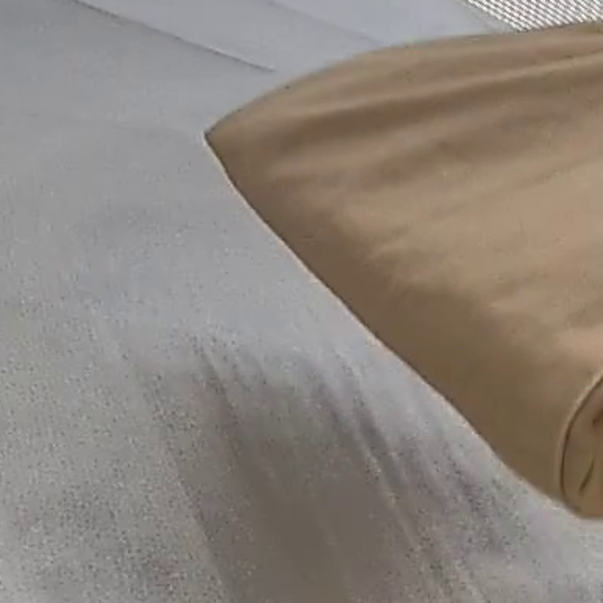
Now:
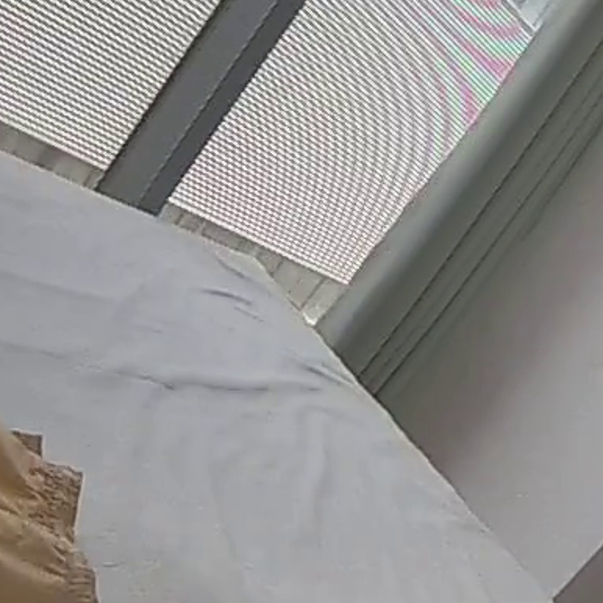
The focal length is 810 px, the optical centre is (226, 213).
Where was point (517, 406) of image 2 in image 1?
out of view
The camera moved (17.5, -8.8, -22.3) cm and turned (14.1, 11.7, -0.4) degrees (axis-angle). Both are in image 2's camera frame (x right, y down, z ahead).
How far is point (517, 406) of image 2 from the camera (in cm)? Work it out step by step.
In image 1: out of view, so can't triangulate
Depth ~ 218.6 cm
